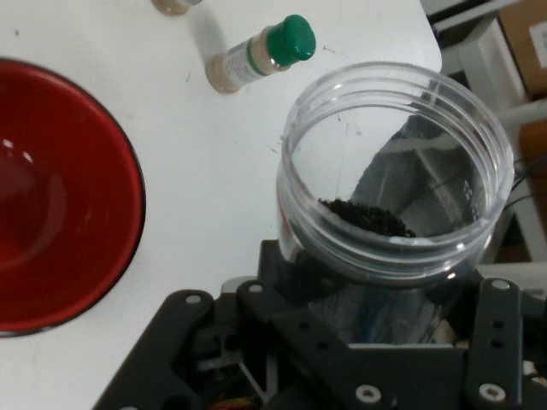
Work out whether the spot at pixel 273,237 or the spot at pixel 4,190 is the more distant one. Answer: The spot at pixel 273,237
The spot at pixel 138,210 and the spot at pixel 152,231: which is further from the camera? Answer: The spot at pixel 152,231
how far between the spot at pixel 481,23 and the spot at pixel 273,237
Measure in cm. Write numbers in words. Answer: Ninety-four centimetres
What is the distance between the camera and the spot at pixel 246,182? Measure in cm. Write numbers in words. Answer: Forty-nine centimetres
